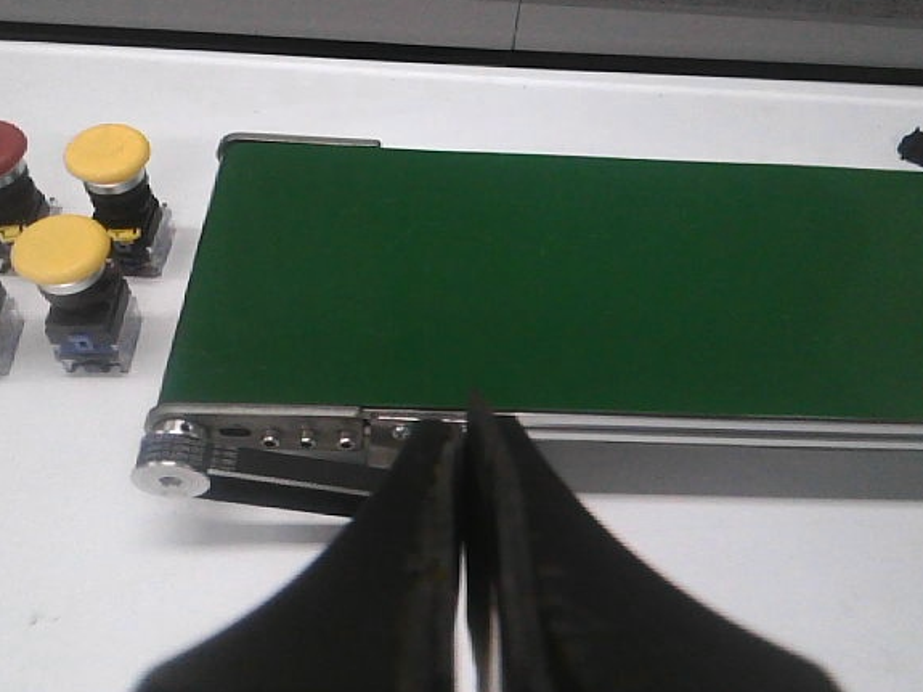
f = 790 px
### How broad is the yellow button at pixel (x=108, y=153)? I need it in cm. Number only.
3.8

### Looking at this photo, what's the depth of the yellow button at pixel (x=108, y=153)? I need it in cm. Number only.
37.6

